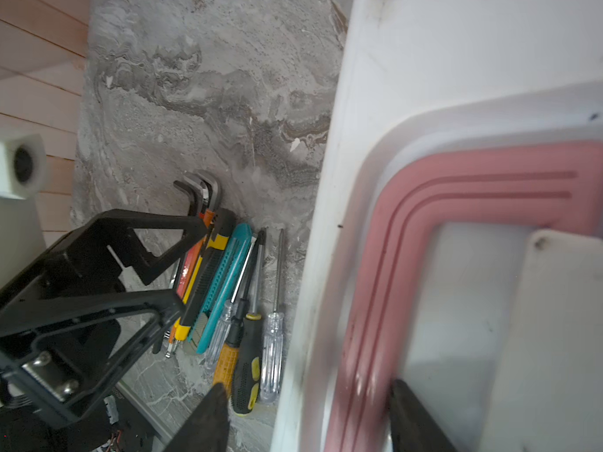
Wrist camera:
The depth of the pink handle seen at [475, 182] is 8 cm.
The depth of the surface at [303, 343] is 11 cm.
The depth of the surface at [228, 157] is 31 cm.
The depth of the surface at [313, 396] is 11 cm.
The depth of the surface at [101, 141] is 48 cm.
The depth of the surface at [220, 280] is 30 cm.
